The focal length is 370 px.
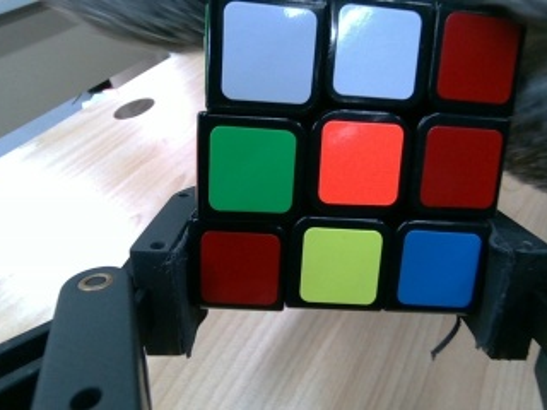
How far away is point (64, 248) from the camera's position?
0.867 ft

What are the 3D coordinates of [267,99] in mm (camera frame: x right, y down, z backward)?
(-1, -20, -72)

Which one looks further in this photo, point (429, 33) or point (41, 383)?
point (429, 33)

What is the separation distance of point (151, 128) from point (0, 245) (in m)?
0.167

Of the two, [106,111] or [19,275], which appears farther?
[106,111]

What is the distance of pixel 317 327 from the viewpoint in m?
0.177

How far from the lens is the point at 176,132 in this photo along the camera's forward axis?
36.3cm

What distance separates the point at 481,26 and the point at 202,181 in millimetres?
62

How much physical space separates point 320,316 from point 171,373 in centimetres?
7.5

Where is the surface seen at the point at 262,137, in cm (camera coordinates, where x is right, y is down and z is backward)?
(-0.2, -1.3, -7.4)

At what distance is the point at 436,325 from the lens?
0.164 metres

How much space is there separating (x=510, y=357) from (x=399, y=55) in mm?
67

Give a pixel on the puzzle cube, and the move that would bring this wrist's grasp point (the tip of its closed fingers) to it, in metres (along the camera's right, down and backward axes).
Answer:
(354, 154), offset (0.004, -0.018, 0.038)

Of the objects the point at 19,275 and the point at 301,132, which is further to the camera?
the point at 19,275

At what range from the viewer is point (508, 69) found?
0.071 meters

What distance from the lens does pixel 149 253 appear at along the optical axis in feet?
0.238

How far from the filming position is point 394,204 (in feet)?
0.254

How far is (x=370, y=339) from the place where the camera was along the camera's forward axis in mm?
166
